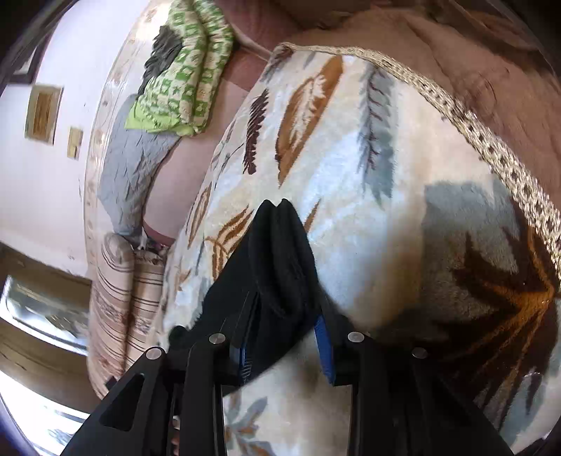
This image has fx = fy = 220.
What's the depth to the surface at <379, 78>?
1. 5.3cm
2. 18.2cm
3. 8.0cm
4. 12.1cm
4. 12.1cm
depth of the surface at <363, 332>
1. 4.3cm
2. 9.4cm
2. 9.4cm
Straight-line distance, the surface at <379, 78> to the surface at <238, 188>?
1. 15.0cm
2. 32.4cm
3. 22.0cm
3. 22.0cm
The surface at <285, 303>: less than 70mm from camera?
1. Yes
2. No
2. No
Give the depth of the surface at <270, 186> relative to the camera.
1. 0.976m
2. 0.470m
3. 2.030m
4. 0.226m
4. 0.226m
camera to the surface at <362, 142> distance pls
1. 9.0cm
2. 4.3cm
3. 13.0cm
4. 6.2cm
3. 13.0cm
